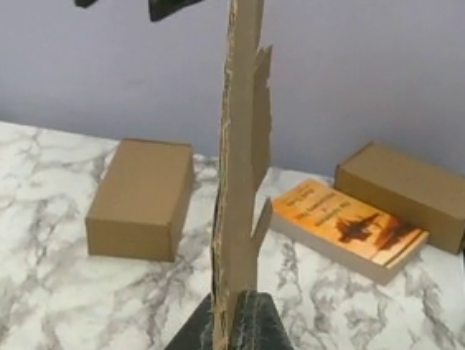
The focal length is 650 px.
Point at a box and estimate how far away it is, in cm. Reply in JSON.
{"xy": [137, 210], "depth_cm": 71.2}
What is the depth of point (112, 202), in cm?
72.0
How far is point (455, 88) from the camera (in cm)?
85.6
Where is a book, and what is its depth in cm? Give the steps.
Pixel: (353, 233)
Edges: (281, 196), (408, 260)
Apparent size = sqrt((408 - 281)^2 + (260 - 196)^2) = 142 px
Physical size: about 17.9 cm
Distance = focal length * physical size / apparent size = 650 * 17.9 / 142 = 81.9 cm
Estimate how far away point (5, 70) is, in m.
0.958
